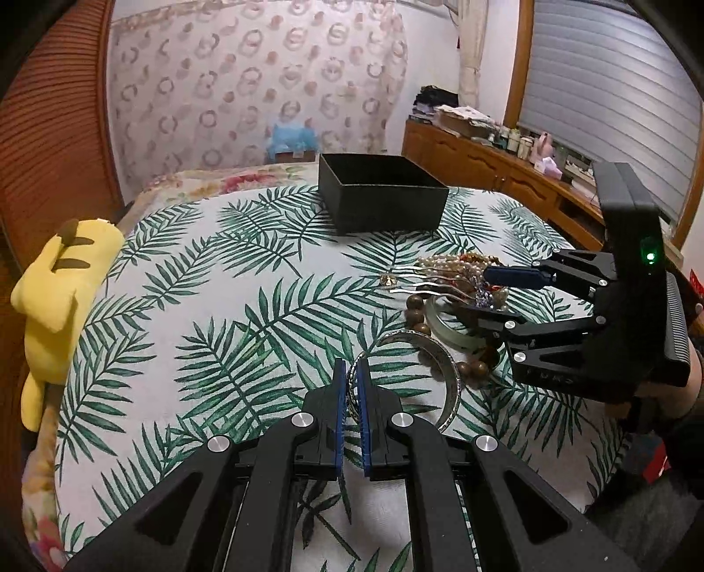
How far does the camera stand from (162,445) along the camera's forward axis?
0.113 m

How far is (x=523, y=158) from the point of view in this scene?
1329 millimetres

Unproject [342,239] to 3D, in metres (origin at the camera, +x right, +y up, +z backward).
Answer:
(-0.009, 0.063, -0.278)

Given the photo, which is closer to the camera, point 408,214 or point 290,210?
point 408,214

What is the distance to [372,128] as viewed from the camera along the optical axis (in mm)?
1899

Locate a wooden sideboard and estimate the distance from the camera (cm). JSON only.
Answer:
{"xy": [493, 163], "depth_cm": 131.5}

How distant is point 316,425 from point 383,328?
0.125 metres

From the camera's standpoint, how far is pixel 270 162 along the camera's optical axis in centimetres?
176.3

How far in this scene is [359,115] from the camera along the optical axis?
1.797m

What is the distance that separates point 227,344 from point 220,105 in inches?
81.36

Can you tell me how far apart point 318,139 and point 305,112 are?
254 mm

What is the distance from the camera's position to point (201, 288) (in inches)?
8.18

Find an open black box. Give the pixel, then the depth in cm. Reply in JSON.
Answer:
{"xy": [383, 207], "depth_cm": 27.1}

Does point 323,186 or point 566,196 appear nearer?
point 323,186

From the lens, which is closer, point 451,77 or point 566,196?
point 566,196

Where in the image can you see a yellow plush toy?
(62, 282)

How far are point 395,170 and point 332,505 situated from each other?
396 millimetres

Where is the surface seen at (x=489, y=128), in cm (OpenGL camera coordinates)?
(94.8, 117.3, -140.8)

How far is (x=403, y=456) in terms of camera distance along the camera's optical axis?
0.068 m

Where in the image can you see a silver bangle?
(453,383)

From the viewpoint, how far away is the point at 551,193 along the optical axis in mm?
1011

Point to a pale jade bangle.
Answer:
[445, 326]
